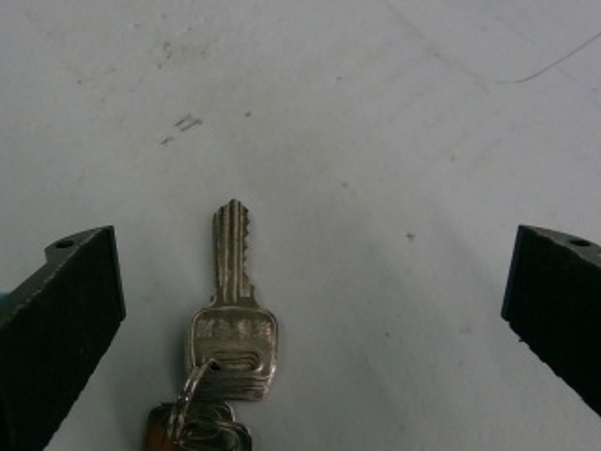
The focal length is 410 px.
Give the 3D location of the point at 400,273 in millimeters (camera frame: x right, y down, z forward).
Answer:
(31, 15, 131)

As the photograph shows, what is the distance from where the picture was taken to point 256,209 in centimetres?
13.1

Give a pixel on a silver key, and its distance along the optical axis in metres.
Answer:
(233,301), 0.112 metres

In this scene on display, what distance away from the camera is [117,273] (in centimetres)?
8.9

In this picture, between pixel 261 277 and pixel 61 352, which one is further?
pixel 261 277

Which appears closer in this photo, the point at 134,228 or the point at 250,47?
the point at 134,228

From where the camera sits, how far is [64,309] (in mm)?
69

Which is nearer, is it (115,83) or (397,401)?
(397,401)

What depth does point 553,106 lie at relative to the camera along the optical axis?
0.544 ft

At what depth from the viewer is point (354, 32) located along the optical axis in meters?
0.165

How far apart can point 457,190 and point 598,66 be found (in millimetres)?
92

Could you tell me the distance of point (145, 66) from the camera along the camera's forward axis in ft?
0.474

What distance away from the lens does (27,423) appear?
0.188ft

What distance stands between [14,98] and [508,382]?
183 millimetres

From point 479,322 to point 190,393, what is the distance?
0.088 meters

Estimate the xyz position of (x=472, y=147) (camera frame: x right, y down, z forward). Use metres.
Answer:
(0.062, -0.028, 0.153)

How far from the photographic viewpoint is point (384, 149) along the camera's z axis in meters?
0.147

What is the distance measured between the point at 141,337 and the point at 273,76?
0.334 ft
